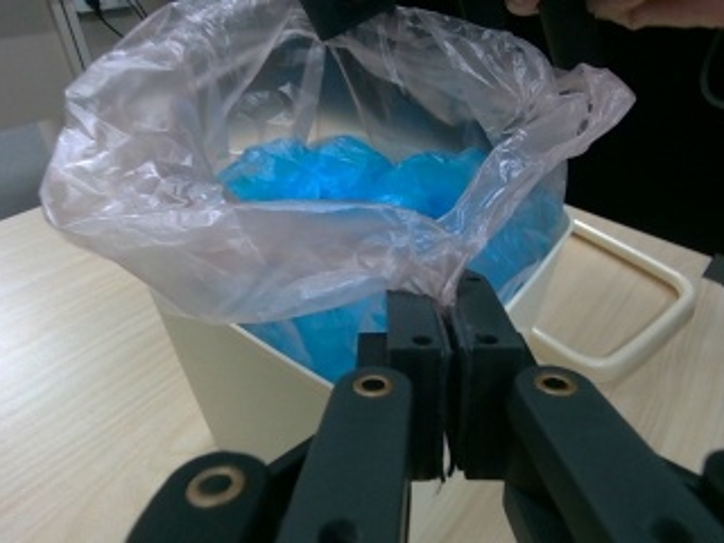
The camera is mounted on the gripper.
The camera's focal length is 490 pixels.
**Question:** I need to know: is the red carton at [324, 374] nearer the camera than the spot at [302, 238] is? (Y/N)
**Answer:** Not found

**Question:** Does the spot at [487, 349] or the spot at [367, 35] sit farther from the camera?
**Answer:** The spot at [367, 35]

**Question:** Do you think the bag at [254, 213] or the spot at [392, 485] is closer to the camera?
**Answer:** The spot at [392, 485]

